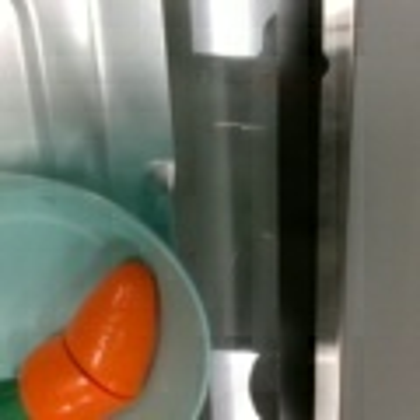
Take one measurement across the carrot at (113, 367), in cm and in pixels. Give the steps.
Real size ≈ 3.5 cm
Opposite edges: (69, 326), (138, 391)
Apparent size = √((138 − 69)² + (391 − 326)²) = 95 px
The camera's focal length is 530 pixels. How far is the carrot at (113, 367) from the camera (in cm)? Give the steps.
Depth = focal length × real size ÷ apparent size = 530 × 3.5 ÷ 95 = 19.5 cm
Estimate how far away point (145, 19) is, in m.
0.191
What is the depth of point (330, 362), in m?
0.245
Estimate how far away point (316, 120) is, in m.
0.215
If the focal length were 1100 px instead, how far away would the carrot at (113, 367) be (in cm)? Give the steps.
Depth = focal length × real size ÷ apparent size = 1100 × 3.5 ÷ 95 = 40.5 cm
